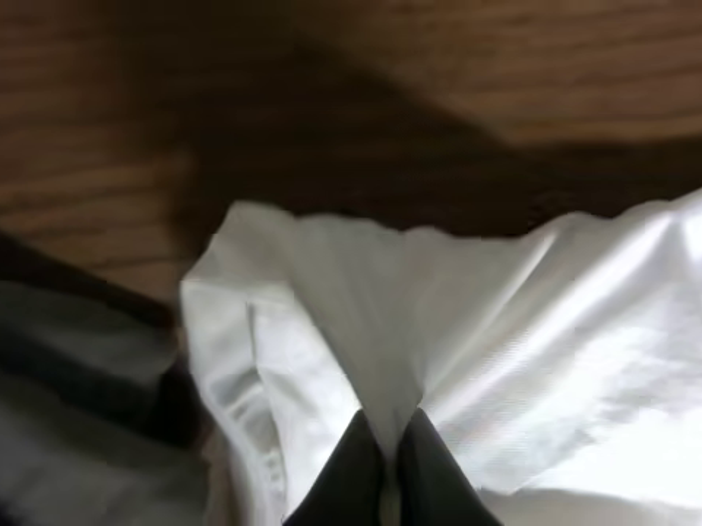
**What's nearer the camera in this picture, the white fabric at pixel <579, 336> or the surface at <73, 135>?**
the surface at <73, 135>

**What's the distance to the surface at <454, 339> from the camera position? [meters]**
0.163 meters

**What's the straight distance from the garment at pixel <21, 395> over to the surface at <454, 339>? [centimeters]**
12.3 centimeters

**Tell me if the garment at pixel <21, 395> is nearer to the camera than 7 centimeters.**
no

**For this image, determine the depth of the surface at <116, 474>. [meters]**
0.126 meters

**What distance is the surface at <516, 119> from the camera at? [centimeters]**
15.1 centimeters

